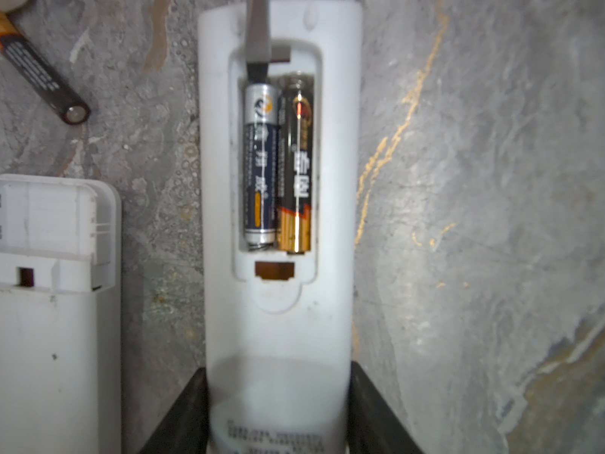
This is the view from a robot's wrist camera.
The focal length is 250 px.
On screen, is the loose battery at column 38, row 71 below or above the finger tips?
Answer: Above.
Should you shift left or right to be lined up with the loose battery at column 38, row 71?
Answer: Left.
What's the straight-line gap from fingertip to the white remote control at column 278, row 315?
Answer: 33mm.
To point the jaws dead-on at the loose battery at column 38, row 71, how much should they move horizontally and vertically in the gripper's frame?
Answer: Left by 81mm, up by 96mm.
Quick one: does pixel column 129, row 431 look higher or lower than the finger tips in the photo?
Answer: Lower.
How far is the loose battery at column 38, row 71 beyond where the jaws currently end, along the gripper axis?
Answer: 43mm.
